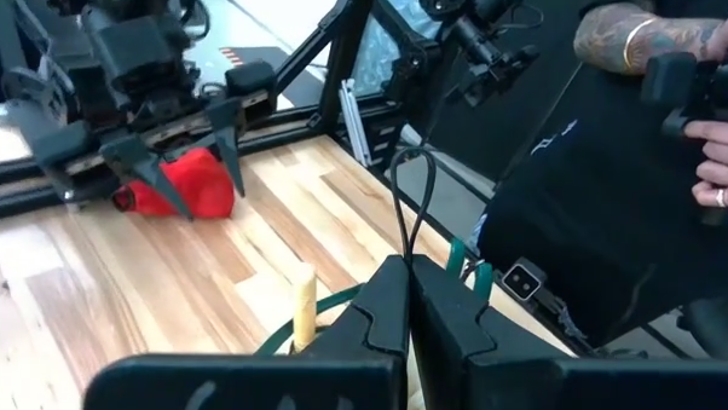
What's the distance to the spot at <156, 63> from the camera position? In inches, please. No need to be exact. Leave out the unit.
11

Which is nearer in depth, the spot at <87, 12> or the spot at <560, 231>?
spot at <87, 12>

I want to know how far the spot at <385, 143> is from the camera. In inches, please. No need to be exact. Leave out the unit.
37

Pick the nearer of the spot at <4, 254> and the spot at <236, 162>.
spot at <236, 162>

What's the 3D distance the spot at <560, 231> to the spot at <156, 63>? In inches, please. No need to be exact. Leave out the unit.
26

